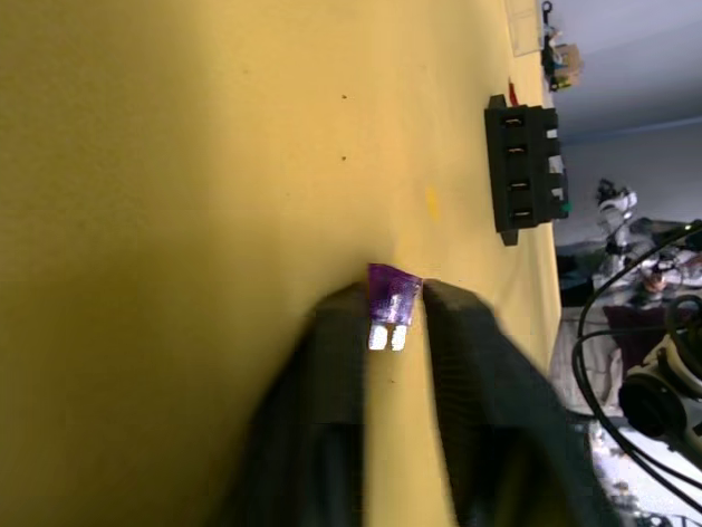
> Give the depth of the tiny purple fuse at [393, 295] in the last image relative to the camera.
Approx. 10.3 cm
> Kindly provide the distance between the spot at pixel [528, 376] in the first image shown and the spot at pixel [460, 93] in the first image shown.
Approx. 15.7 cm
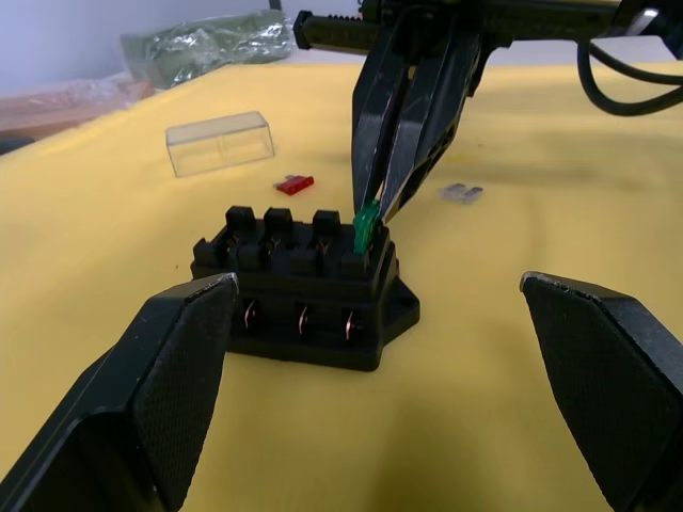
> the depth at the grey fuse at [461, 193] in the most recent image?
Approx. 21.6 cm
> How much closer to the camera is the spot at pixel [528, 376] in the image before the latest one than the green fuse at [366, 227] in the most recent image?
6.5 cm
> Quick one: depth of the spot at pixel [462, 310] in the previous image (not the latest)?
Approx. 8.0 cm
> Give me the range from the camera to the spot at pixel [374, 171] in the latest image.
Approx. 13.0 cm
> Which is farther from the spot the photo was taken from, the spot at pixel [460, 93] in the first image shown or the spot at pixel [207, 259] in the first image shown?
The spot at pixel [460, 93] in the first image shown
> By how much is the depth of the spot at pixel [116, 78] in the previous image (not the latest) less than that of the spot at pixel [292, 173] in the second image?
21.3 cm
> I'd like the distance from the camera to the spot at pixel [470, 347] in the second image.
Approx. 13.0 cm
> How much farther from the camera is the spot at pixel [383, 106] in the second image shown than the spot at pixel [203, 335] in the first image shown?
6.4 cm
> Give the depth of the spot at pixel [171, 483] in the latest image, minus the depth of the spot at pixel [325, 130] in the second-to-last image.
-2.6 cm
